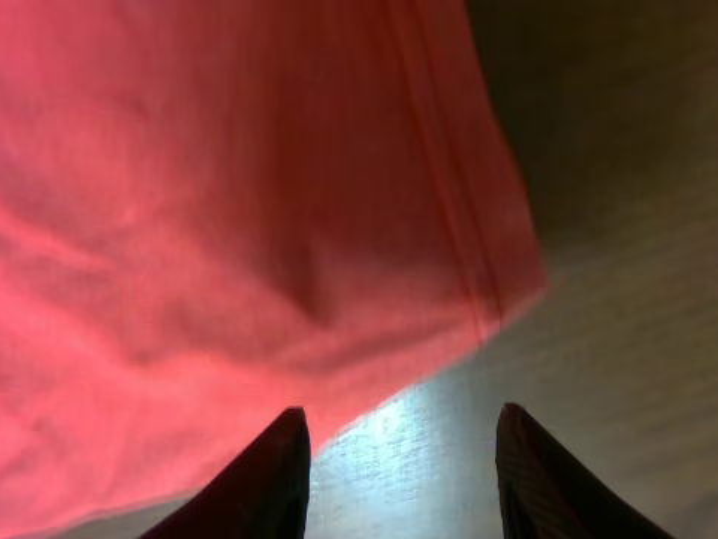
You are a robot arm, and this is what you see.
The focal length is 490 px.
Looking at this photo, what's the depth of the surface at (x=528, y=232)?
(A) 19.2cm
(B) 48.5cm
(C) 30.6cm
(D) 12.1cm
(D) 12.1cm
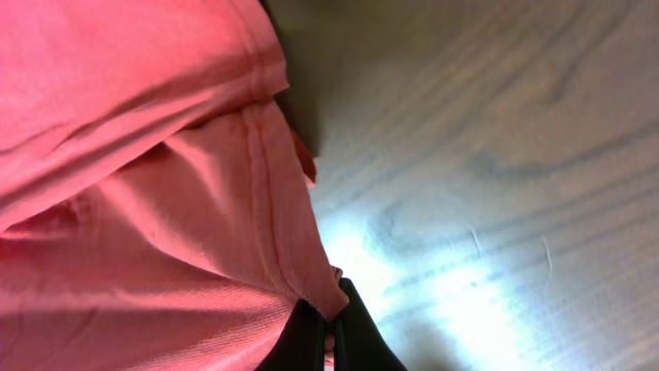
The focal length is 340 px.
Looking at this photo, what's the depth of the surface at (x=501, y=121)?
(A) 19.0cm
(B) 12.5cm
(A) 19.0cm
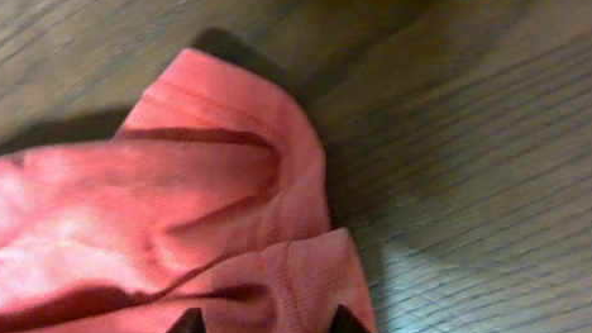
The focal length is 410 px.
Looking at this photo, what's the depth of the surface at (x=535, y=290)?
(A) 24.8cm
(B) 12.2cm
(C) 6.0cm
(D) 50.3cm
(B) 12.2cm
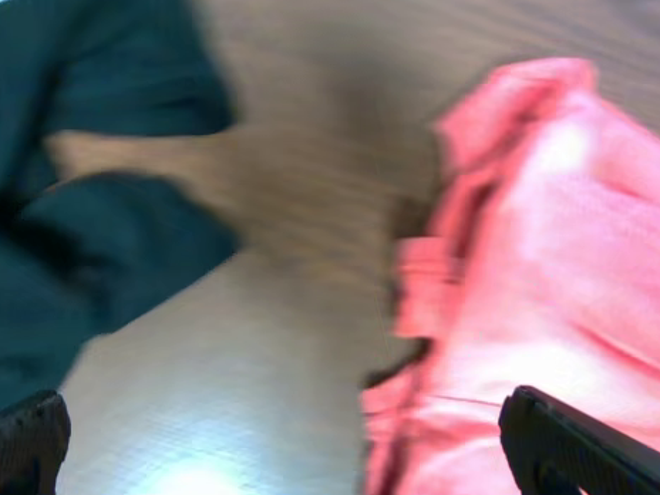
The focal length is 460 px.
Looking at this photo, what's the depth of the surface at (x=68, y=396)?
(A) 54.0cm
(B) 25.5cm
(B) 25.5cm
